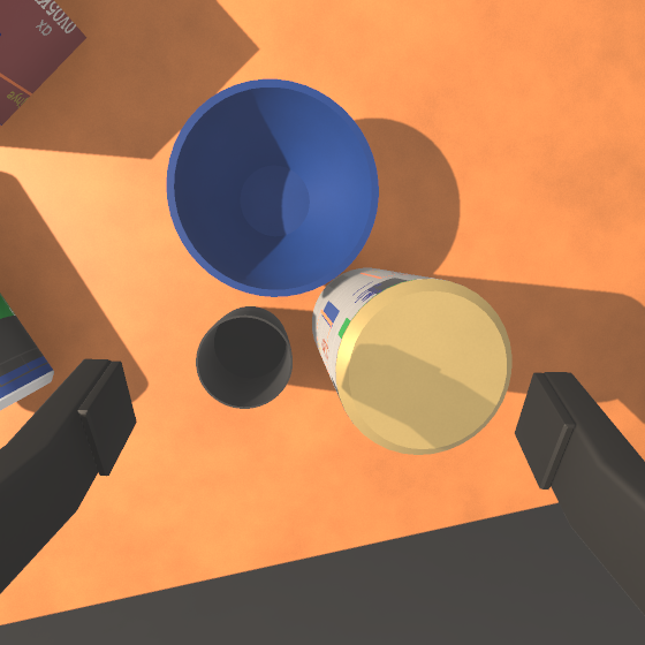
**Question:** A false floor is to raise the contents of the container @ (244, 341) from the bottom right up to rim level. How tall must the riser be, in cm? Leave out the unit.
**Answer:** 4.9

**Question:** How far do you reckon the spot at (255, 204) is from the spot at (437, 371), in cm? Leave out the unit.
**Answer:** 15.2

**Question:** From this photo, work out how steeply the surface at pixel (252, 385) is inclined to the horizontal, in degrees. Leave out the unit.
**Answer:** 88

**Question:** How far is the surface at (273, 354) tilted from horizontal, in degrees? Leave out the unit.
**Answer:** 0

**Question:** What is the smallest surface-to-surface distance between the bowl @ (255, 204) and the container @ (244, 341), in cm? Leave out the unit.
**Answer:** 1.0

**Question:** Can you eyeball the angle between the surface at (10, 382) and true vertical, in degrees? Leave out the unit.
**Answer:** 44

